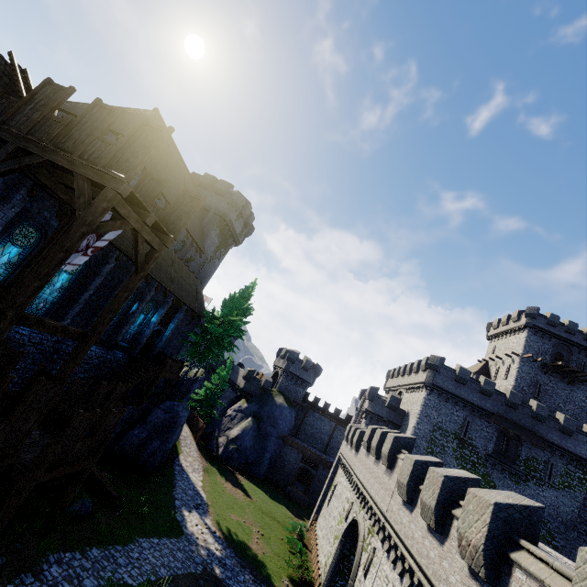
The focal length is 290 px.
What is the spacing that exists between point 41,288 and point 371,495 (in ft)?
64.1

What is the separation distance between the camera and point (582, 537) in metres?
30.2

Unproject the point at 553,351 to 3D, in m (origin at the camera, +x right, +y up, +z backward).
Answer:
(37.54, -8.41, -42.38)

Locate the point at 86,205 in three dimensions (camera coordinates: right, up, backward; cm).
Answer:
(-563, 238, -798)

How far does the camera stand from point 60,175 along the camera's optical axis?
10.2 meters

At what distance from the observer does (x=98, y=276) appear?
17.2m

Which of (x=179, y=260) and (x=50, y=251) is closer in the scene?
(x=50, y=251)

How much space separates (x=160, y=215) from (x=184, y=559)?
65.3 ft

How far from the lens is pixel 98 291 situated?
18188 millimetres

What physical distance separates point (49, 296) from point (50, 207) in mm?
4855

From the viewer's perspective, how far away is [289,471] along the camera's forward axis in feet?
132

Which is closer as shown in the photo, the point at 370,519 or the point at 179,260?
the point at 370,519

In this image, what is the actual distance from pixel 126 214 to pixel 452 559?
14568 mm

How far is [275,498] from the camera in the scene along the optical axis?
3450 cm

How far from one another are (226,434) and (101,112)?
1580 inches

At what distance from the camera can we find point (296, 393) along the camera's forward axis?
48.4 metres

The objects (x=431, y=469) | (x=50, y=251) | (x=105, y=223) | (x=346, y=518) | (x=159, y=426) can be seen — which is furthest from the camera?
(x=159, y=426)

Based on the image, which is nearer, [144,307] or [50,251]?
[50,251]

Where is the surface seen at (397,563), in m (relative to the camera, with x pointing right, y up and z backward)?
(4.57, -11.86, -12.89)

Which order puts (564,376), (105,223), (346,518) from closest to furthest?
(105,223), (346,518), (564,376)

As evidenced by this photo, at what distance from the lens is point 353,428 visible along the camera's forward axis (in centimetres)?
2972

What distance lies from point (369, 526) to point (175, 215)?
797 inches

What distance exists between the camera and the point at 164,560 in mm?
16031
